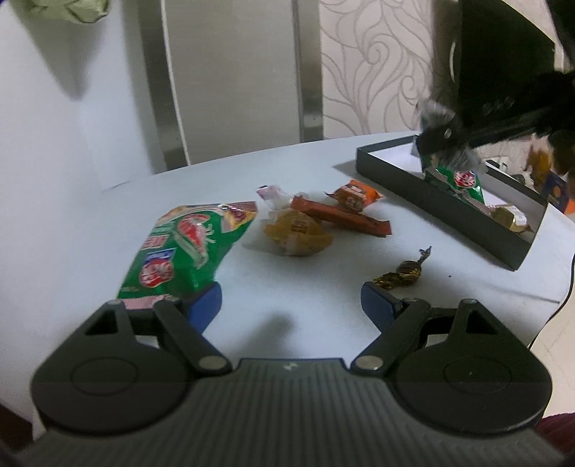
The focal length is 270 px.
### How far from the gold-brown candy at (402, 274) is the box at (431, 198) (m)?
approximately 0.142 m

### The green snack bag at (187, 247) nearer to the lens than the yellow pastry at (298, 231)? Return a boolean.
true

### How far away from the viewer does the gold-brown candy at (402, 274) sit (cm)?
approximately 23.5 cm

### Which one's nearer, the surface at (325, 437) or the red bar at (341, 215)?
the surface at (325, 437)

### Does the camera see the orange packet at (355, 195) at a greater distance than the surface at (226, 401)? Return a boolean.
true

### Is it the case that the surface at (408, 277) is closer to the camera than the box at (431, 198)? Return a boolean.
true

